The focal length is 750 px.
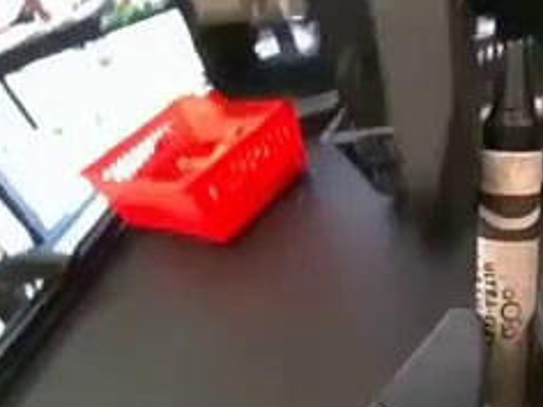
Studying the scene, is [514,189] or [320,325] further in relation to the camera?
[320,325]

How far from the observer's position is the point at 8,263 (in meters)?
0.572

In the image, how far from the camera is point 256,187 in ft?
1.713

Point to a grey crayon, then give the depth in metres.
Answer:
[502, 233], 0.097 metres

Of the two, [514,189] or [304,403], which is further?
[304,403]

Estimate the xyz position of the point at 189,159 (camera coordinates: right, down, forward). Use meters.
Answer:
(-0.063, -0.035, 0.626)

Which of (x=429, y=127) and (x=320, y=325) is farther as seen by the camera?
(x=320, y=325)

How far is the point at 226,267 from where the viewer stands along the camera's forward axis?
490 millimetres

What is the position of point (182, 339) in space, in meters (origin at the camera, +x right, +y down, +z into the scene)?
(-0.049, 0.079, 0.445)

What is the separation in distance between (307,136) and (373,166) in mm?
167

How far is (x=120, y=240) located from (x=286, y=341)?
246 mm

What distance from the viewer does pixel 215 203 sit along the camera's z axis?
0.501 meters

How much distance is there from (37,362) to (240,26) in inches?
15.85

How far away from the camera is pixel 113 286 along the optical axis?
543 millimetres

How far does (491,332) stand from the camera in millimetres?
95

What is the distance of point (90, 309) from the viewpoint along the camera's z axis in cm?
53.3

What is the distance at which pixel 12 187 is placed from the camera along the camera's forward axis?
3.031 meters

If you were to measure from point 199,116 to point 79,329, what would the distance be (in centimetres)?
20.2
